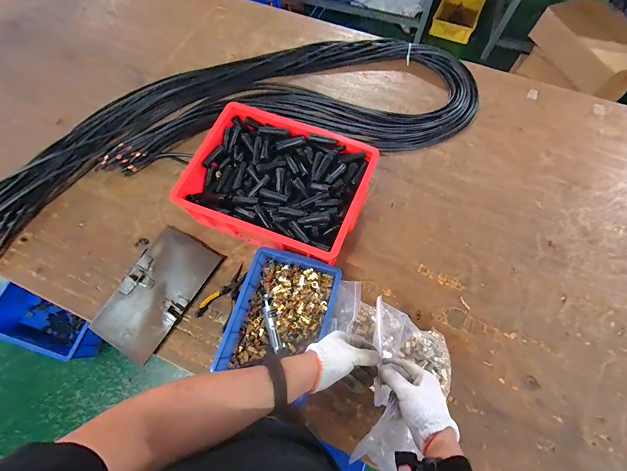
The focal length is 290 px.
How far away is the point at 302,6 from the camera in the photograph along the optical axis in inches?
84.01

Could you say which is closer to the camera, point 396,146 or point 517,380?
point 517,380

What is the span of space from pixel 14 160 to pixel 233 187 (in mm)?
795

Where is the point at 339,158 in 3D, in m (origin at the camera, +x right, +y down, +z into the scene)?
(0.064, -0.189, 0.718)

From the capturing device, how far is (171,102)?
947 millimetres

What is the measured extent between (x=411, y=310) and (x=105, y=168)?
36.74 inches

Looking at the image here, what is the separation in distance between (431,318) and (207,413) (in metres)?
0.542

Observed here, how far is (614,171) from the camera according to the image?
0.846m

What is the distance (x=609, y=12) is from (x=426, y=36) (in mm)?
1043

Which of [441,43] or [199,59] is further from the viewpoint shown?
[441,43]

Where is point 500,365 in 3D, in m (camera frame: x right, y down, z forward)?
(0.431, 0.298, 0.679)

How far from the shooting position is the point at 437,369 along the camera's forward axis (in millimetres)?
603

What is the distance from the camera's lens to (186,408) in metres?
0.365

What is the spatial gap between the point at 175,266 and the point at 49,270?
336 millimetres

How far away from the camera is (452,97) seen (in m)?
0.928

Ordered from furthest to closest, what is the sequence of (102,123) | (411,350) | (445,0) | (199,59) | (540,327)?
(445,0)
(199,59)
(102,123)
(540,327)
(411,350)

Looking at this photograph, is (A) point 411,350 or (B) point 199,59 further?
(B) point 199,59

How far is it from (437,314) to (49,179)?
3.658 feet

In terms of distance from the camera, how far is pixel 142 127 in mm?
913

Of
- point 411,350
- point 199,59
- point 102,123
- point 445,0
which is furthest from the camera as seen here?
point 445,0

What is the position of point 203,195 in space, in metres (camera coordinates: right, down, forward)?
(-0.272, -0.099, 0.728)

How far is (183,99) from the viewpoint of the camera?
95.3 cm

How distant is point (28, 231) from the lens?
2.603 feet
